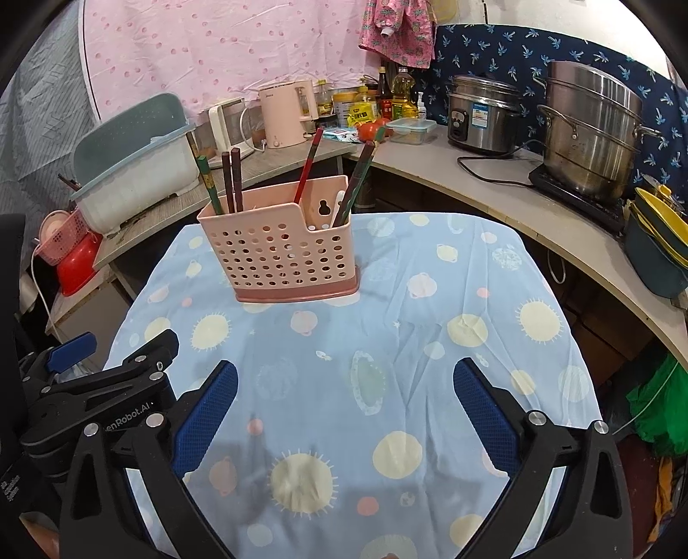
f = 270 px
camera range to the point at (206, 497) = 0.179 m
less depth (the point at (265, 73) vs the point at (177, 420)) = the point at (177, 420)
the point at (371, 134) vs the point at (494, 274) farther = the point at (371, 134)
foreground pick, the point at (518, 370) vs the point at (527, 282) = the point at (518, 370)
